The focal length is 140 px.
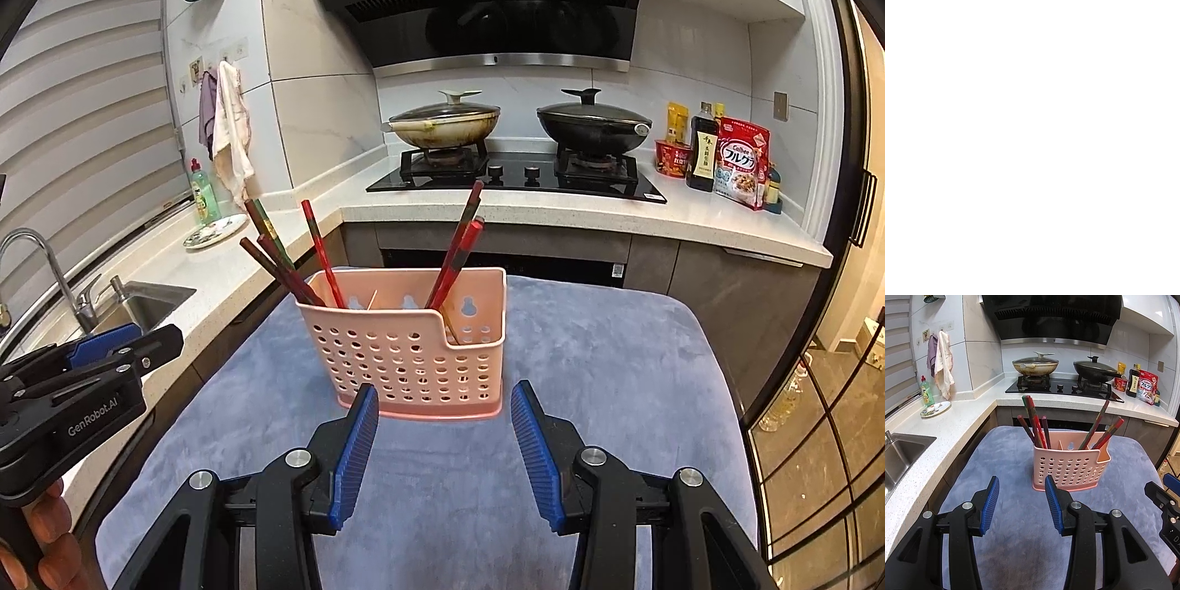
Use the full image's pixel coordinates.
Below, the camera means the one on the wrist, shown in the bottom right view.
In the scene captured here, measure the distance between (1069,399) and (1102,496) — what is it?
53.7 cm

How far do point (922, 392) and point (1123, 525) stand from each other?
3.499 ft

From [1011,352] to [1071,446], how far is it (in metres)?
1.120

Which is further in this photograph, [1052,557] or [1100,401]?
[1100,401]

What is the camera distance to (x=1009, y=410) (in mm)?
773

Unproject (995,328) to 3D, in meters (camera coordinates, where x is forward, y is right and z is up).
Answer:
(0.835, -0.280, 0.944)

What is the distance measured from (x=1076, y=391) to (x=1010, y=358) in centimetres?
70.0

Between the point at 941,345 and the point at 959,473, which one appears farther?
the point at 941,345

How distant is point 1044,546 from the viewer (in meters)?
0.234

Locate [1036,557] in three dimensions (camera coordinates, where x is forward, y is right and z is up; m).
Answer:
(0.215, 0.015, -0.235)

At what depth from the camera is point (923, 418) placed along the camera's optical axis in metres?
0.601

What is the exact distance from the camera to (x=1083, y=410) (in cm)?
71.2

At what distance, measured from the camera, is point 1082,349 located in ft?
3.124

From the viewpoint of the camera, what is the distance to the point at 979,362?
2.421 feet

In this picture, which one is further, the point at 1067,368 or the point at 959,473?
the point at 1067,368

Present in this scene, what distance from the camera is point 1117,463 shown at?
420mm

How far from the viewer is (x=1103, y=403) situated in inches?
27.36
